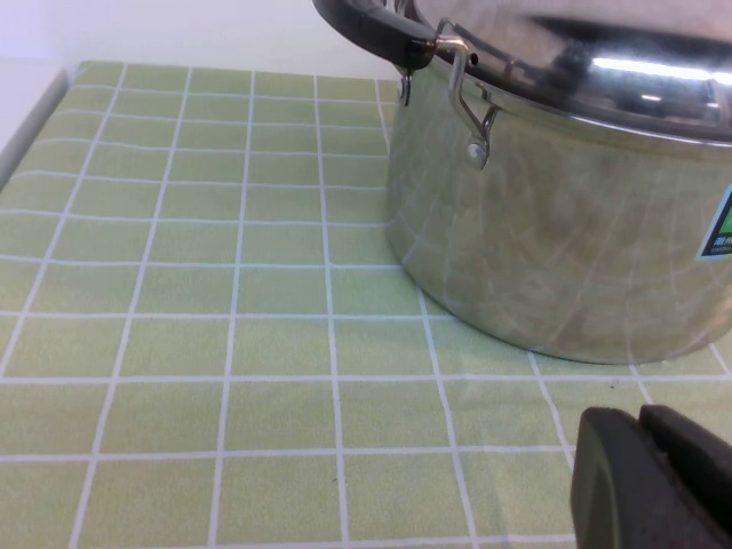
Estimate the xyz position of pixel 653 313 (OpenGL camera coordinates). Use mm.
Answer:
(134, -14, -319)

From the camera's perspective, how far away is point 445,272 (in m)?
0.354

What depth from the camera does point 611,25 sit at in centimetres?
26.2

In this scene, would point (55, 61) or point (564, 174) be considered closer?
point (564, 174)

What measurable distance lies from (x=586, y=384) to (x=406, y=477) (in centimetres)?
10.8

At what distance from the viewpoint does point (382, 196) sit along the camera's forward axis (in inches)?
17.96

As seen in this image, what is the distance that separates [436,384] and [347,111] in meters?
0.288

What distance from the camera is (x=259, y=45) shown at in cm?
57.9

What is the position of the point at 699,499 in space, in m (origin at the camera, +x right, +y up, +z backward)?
(0.043, -0.027, -0.088)

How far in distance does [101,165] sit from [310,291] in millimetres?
185

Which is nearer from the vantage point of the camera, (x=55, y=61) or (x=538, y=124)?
(x=538, y=124)

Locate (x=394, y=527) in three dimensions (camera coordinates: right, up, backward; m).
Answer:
(0.013, -0.096, -0.272)

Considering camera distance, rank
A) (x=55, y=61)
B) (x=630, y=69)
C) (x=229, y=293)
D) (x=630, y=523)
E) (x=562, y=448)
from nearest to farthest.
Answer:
(x=630, y=523), (x=630, y=69), (x=562, y=448), (x=229, y=293), (x=55, y=61)

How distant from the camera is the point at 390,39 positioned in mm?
243

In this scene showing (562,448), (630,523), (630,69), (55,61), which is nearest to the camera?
(630,523)

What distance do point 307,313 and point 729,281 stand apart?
0.200 meters

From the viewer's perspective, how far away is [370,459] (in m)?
0.295

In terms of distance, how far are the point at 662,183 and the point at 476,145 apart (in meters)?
0.075

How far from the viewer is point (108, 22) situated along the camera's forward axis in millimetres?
566

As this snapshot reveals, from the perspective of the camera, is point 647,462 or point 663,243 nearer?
point 647,462

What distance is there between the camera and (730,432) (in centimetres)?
32.3

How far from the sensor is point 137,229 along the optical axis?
1.336ft

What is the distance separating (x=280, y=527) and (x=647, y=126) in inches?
8.00
